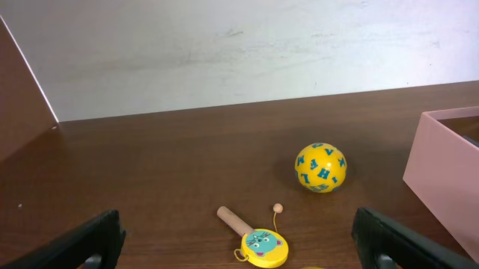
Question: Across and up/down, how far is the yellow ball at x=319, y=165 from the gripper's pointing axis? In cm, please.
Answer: right: 9.8 cm, down: 9.3 cm

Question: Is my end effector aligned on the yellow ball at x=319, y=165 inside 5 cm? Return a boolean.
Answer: false

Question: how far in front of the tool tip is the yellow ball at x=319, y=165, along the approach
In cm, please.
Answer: around 18.1 cm

